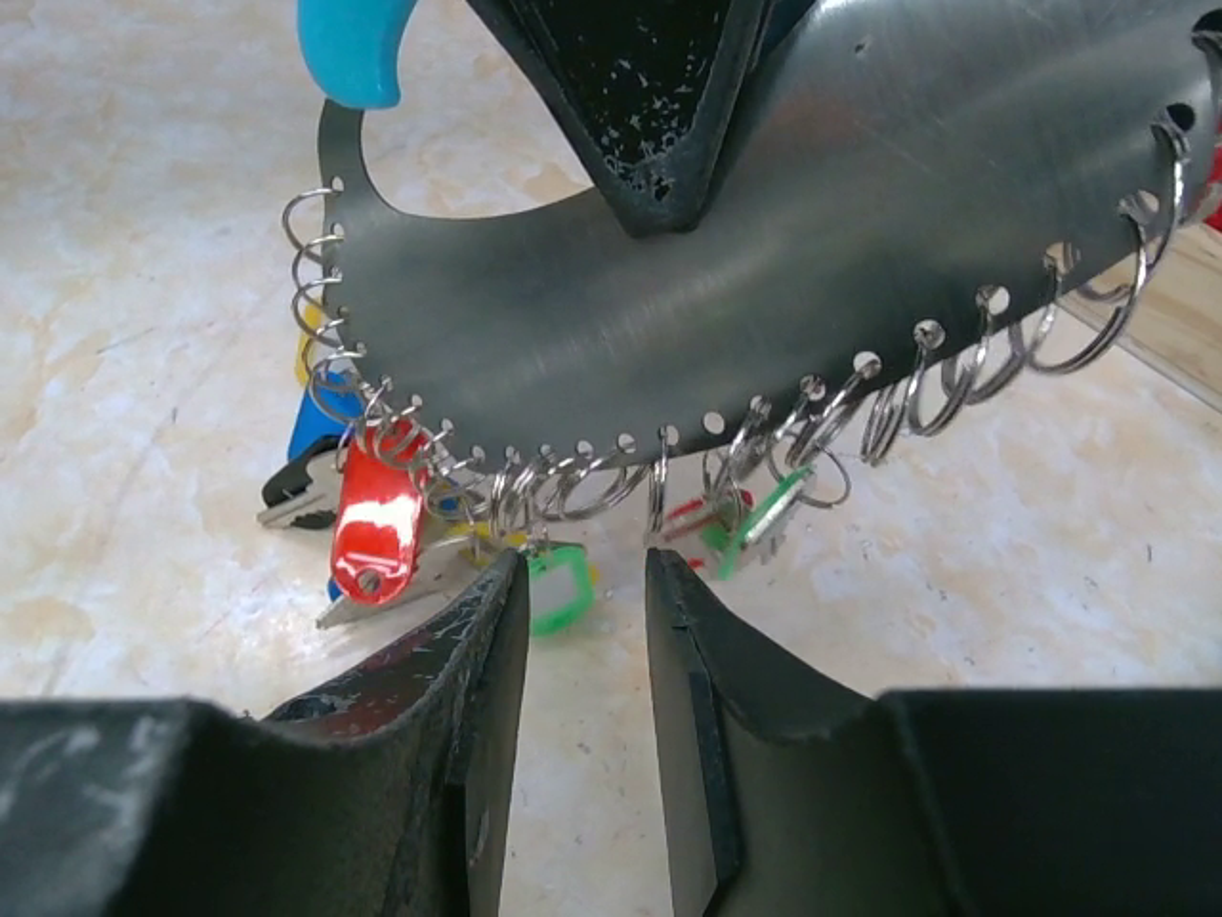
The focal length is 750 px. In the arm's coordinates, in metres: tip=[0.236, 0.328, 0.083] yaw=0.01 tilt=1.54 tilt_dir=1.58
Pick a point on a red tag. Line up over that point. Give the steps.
Red tag: pixel (379, 520)
Going straight down, the gripper lands at: (559, 701)
Error right in the picture ≈ -0.049 m
Error up in the picture ≈ 0.024 m
Picture right, in the arm's axes = (cos(yaw), sin(yaw)) = (cos(0.01), sin(0.01)) = (1.000, 0.010)
Picture up, in the arm's axes = (-sin(yaw), cos(yaw)) = (-0.010, 1.000)
Move = error right × picture right + error up × picture up = -0.049 × (1.000, 0.010) + 0.024 × (-0.010, 1.000) = (-0.049, 0.024) m
Goal = tip + move = (0.236, 0.328) + (-0.049, 0.024) = (0.187, 0.352) m
Distance to move = √((-0.049)² + 0.024²) = 0.055 m
Lined up before the move (within 0.02 m)? 0.055 ≥ 0.02, so no
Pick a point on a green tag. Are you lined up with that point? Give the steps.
Green tag: pixel (575, 591)
Going straight down, the gripper lands at: (559, 701)
Error right in the picture ≈ 0.002 m
Error up in the picture ≈ 0.024 m
Picture right, in the arm's axes = (cos(yaw), sin(yaw)) = (cos(0.01), sin(0.01)) = (1.000, 0.010)
Picture up, in the arm's axes = (-sin(yaw), cos(yaw)) = (-0.010, 1.000)
Move = error right × picture right + error up × picture up = 0.002 × (1.000, 0.010) + 0.024 × (-0.010, 1.000) = (0.002, 0.024) m
Goal = tip + move = (0.236, 0.328) + (0.002, 0.024) = (0.238, 0.352) m
Distance to move = √(0.002² + 0.024²) = 0.024 m
Lined up (within 0.02 m)? 0.024 ≥ 0.02, so no
